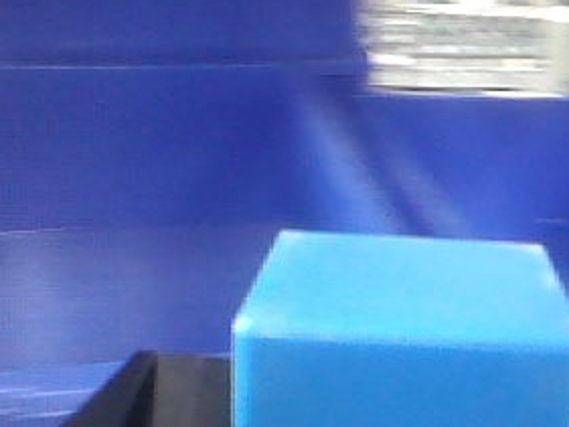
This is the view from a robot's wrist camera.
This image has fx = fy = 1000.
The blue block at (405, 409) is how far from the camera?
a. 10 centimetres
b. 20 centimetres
a
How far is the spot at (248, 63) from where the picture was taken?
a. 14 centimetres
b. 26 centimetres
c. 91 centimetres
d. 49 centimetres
c
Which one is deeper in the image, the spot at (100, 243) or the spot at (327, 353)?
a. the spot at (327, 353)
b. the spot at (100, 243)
b
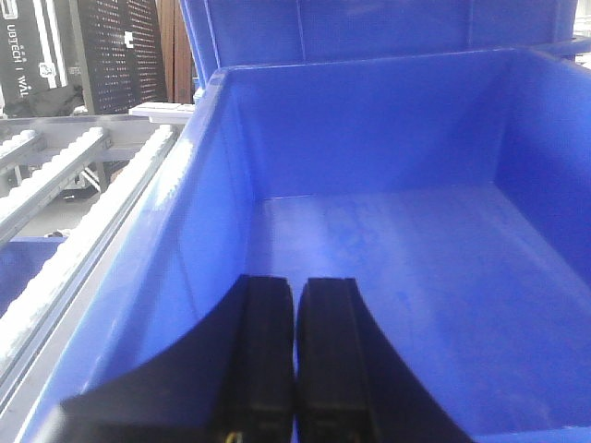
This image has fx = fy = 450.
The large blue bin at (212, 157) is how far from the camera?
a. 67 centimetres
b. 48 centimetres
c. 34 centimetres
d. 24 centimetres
c
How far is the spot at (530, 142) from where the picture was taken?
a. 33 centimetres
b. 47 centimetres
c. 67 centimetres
b
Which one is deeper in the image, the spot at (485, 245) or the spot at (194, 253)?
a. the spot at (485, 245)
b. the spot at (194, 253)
a
